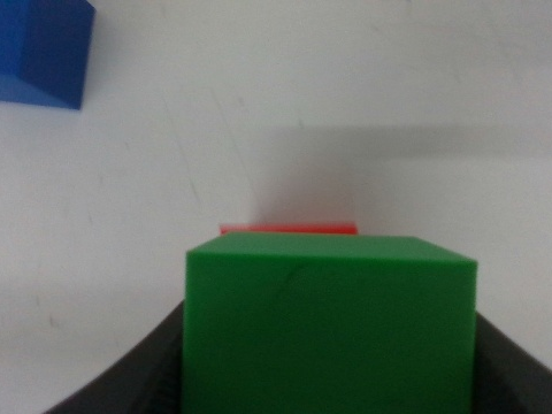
1. Are my fingertips within 290 millimeters of the blue cube at (5, 46)? Yes or no?
Yes
2. How big is the sideways gap from the hand to the green cube at (331, 316), and which way (mm)?
2 millimeters right
3. Which vertical way does the arm shift, in its camera's picture, to aim straight at the green cube at (331, 316)?
Up
